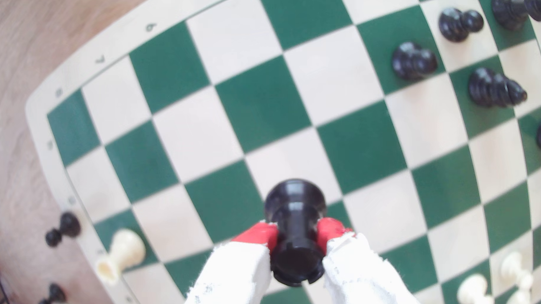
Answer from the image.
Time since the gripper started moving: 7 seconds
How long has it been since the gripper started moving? 7 seconds
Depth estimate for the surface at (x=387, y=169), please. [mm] 177
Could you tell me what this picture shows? A gripper with red and white fingers is at a black chess piece over a green and white board, with other black and white pieces around it.
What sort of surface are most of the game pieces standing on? Most of them are on a green and white checkered chessboard.
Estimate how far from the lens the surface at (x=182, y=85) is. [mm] 179
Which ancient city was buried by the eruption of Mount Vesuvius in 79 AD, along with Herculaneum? Pompeii
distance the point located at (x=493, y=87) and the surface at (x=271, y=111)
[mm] 112
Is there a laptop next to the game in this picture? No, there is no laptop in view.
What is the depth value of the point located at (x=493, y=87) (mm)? 140
